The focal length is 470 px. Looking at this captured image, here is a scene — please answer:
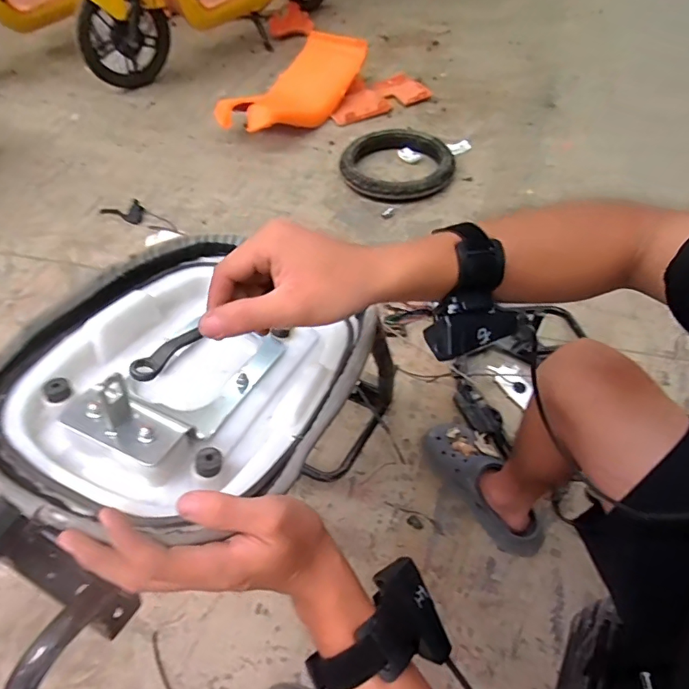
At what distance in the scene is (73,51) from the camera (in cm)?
194.6

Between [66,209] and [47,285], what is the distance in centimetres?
35.6

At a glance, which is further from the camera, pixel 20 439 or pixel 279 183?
pixel 279 183

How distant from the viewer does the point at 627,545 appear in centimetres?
51.2

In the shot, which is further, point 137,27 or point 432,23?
point 432,23

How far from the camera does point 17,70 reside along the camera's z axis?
194.0cm

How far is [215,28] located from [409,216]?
1.14 meters

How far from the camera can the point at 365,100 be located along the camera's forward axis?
1675 mm

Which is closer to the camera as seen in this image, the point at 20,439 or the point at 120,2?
the point at 20,439

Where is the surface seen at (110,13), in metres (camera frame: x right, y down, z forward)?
(-0.798, -1.131, 1.609)

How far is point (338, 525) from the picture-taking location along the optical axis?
878 mm

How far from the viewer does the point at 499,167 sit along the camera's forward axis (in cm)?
148.8

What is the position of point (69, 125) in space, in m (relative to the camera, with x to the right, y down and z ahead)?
(-1.022, -0.812, 1.749)

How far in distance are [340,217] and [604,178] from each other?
34.81 inches

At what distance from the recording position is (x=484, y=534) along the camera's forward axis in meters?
0.85

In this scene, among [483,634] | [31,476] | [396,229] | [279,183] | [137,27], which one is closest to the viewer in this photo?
[31,476]

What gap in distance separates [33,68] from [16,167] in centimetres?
65.3

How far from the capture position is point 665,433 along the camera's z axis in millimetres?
487

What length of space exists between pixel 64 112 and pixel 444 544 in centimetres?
196.4

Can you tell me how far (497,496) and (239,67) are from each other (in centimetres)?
195.1

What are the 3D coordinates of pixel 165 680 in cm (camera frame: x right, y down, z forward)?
(-27.6, 51.9, 72.9)

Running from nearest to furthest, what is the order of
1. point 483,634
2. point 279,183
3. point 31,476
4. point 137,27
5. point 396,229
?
point 31,476 < point 483,634 < point 396,229 < point 279,183 < point 137,27

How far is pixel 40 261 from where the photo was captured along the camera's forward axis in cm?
132.3
